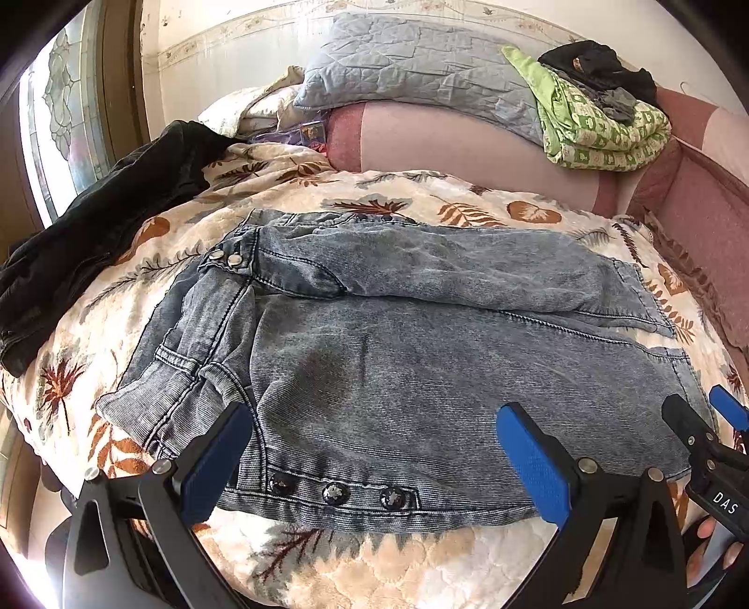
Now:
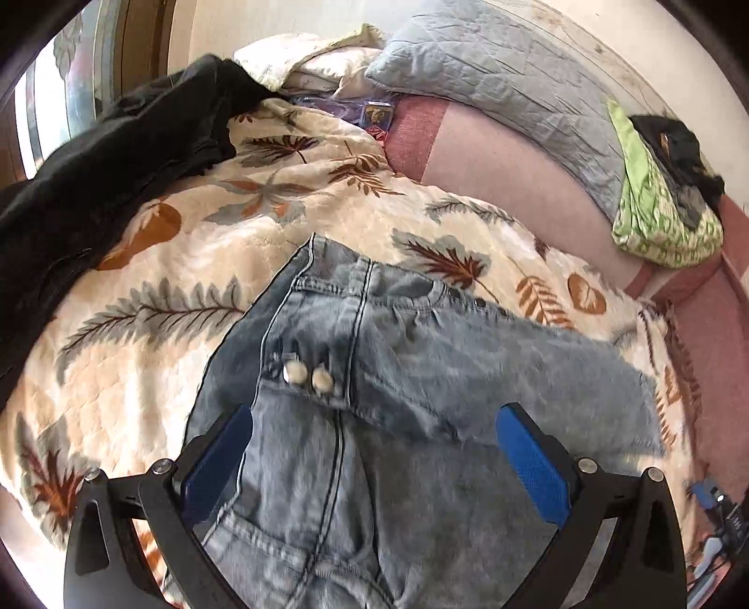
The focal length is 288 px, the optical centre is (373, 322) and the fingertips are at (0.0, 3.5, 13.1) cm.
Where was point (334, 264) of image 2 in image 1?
[267, 220]
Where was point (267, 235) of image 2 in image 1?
[222, 215]
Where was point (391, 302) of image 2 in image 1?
[298, 223]
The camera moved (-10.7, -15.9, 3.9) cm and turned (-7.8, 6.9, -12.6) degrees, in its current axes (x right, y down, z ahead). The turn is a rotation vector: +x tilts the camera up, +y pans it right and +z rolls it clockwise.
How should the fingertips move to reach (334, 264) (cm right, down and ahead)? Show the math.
Match in image 1: (267, 220)
Lens distortion: too large to triangulate
Depth ≈ 27.3 cm
Right of the camera = (x - centre x) × depth / focal length = (334 - 373) × 27.3 / 288 = -3.7 cm
Down from the camera = (y - centre y) × depth / focal length = (264 - 322) × 27.3 / 288 = -5.5 cm
From the fingertips = (right, down, depth) - fingertips = (-3.7, -5.5, 27.3) - (0.0, 3.5, 13.1) = (-3.7, -9.0, 14.2) cm
Is that point where the fingertips would close? no
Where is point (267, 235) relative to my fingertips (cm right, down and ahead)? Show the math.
Match in image 1: (222, 215)
Lens distortion: too large to triangulate
Depth ≈ 25.6 cm
Right of the camera ≈ -10.3 cm
Down from the camera ≈ -8.4 cm
From the fingertips = (right, down, depth) - fingertips = (-10.3, -8.4, 25.6) - (0.0, 3.5, 13.1) = (-10.3, -11.9, 12.5) cm
Is that point where the fingertips would close? no
